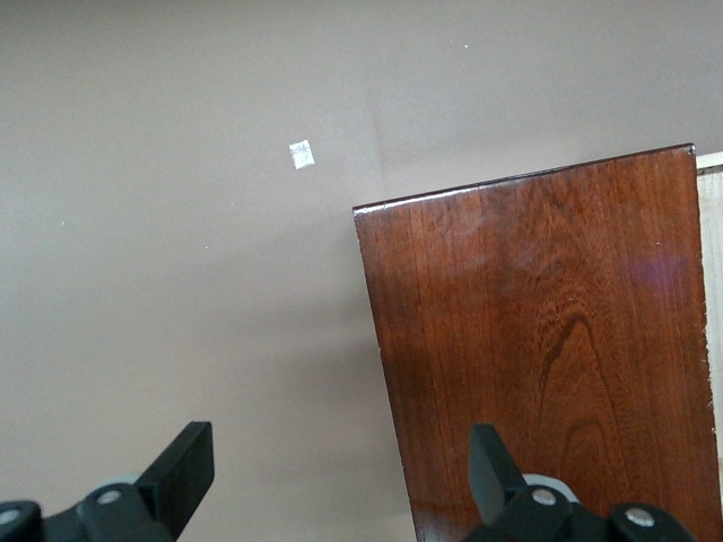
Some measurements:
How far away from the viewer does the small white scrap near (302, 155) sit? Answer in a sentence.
The small white scrap near (302, 155) sits 0.526 m from the camera.

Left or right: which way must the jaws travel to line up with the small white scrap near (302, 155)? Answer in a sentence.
For alignment with the small white scrap near (302, 155), the direction of travel is left.

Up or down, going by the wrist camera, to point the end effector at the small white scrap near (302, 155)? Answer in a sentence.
Going by the hand-eye camera, the hand must shift toward the small white scrap near (302, 155) up.

